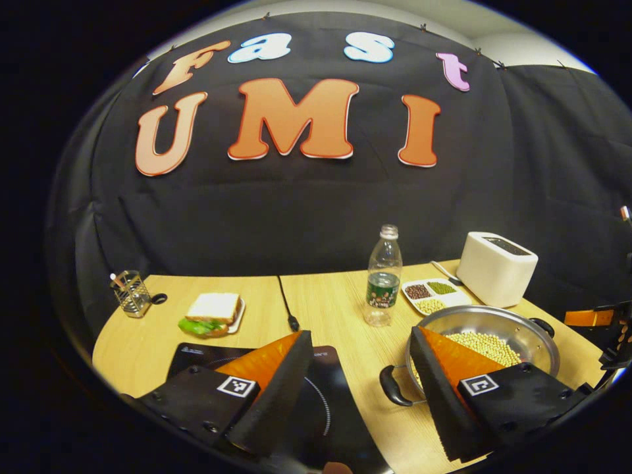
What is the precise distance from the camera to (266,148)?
549 mm

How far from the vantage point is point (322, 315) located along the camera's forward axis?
1.388 feet

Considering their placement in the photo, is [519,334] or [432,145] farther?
[432,145]

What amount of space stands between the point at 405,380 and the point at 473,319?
196mm

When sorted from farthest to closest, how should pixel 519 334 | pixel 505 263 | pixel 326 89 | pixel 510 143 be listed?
pixel 510 143 > pixel 326 89 > pixel 505 263 > pixel 519 334

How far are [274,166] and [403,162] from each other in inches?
16.15

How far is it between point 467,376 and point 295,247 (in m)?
0.626

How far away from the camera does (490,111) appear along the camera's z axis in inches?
20.91

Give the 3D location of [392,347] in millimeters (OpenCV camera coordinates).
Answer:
(127, 229, 313)

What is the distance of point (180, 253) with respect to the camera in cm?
62.8

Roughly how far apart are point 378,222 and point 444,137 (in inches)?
17.56

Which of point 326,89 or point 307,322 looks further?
point 326,89

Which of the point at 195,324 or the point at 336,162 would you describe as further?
the point at 336,162

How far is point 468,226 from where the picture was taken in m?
0.716

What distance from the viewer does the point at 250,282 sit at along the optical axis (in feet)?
1.809

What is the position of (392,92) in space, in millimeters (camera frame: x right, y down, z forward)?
(224, -556, 513)

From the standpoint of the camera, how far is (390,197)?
645 millimetres

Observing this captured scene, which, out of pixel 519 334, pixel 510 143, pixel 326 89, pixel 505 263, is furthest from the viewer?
pixel 510 143

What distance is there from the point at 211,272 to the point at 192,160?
417 millimetres

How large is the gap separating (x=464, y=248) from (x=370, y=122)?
1.728ft

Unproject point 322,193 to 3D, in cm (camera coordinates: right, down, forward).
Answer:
(1.8, -14.8, 61.7)

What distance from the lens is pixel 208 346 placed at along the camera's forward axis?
10.19 inches

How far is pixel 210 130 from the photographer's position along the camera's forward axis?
20.44 inches
